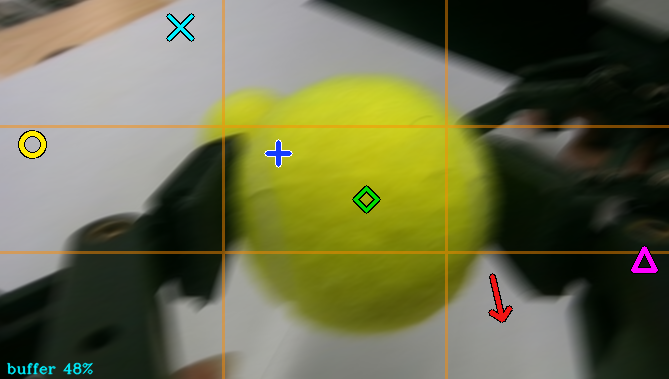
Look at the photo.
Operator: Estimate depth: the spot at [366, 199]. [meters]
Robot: 0.076 meters.
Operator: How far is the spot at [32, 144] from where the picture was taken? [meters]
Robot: 0.240 meters.
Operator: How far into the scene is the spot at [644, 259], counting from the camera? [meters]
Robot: 0.061 meters.
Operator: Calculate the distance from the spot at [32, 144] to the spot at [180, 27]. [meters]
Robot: 0.195 meters.
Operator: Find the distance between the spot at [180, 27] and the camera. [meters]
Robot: 0.365 meters.
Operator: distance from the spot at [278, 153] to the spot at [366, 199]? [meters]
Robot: 0.024 meters.
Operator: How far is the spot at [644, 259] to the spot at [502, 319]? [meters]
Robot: 0.179 meters.
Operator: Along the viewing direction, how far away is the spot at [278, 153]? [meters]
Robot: 0.082 meters.
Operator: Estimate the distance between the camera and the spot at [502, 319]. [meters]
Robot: 0.218 meters.
